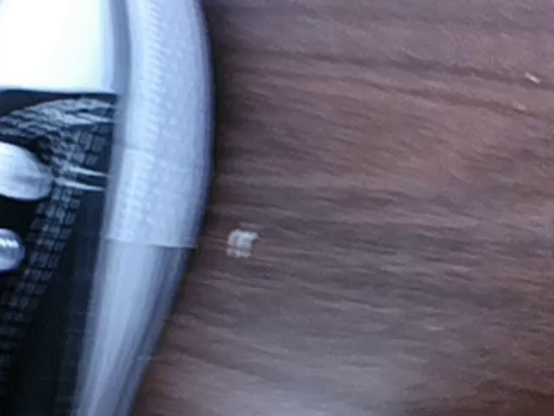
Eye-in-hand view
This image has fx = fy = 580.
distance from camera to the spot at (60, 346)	115 mm
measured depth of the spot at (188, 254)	143 mm
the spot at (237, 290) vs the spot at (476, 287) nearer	the spot at (476, 287)
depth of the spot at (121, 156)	122 mm
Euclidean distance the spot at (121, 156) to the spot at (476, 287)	79 mm
